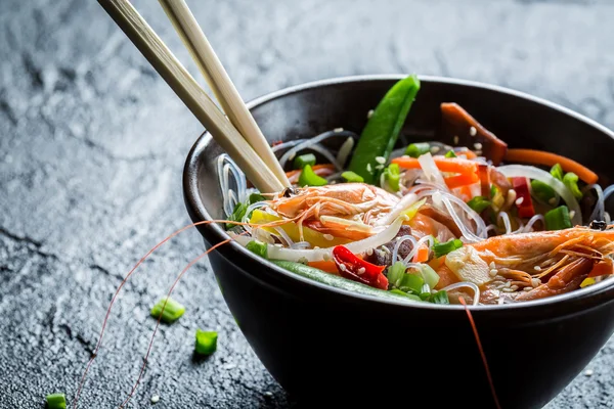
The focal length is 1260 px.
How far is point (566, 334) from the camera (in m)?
0.364
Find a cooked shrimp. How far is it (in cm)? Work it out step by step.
Position in the image: (336, 208)
Edges: (270, 207), (391, 209)
Size in pixels = sqrt((391 - 270)^2 + (209 - 207)^2) = 121 px
Real size ≈ 3.9 cm
Distance from the camera = focal length * real size / size in pixels = 1260 * 3.9 / 121 = 40.6 cm
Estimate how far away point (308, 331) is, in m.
0.370
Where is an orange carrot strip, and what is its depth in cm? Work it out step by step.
Position in the image: (552, 162)
Edges: (508, 150), (598, 177)
Size in pixels = sqrt((598 - 508)^2 + (177 - 150)^2) = 94 px
Real size ≈ 3.4 cm
Distance from the camera = focal length * real size / size in pixels = 1260 * 3.4 / 94 = 45.6 cm
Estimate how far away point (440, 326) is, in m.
0.351
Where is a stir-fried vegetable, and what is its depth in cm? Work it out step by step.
Position in the image: (384, 129)
Edges: (360, 175), (411, 76)
Size in pixels = sqrt((411 - 360)^2 + (175 - 76)^2) = 111 px
Real size ≈ 4.1 cm
Distance from the camera = focal length * real size / size in pixels = 1260 * 4.1 / 111 = 46.5 cm
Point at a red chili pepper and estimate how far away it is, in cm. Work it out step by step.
Position in the image: (358, 268)
Edges: (333, 253), (387, 285)
Size in pixels = sqrt((387 - 333)^2 + (285 - 253)^2) = 63 px
Real size ≈ 1.9 cm
Distance from the camera = focal length * real size / size in pixels = 1260 * 1.9 / 63 = 38.0 cm
